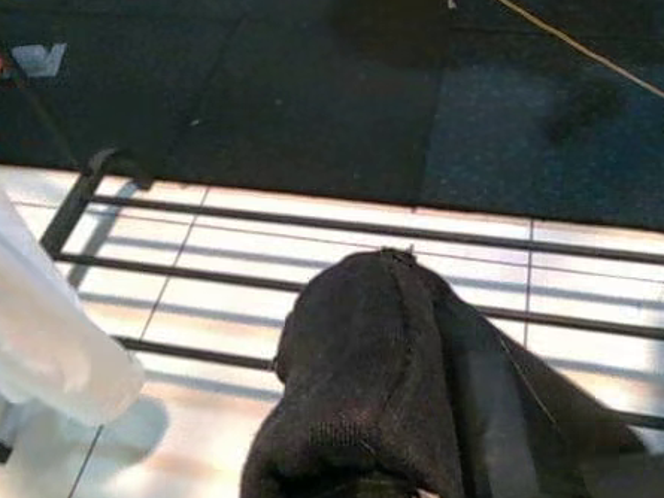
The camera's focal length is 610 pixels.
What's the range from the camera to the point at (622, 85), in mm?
Depth: 1026 millimeters.
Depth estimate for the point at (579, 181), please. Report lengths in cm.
The depth is 92.9 centimeters.
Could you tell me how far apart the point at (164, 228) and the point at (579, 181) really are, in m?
0.669 meters or so.
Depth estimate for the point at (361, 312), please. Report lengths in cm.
8.5 centimeters, roughly.
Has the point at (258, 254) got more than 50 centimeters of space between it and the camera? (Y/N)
Y
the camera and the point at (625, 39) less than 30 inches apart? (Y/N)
N
